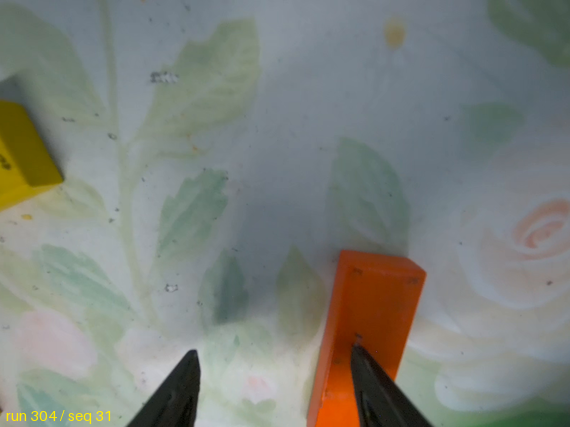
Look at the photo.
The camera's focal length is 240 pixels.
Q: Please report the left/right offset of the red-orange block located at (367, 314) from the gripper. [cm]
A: Compared with the fingertips, the red-orange block located at (367, 314) sits off to the side by 3.7 centimeters to the right.
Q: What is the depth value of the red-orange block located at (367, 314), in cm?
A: The red-orange block located at (367, 314) is at a depth of 8.9 centimeters.
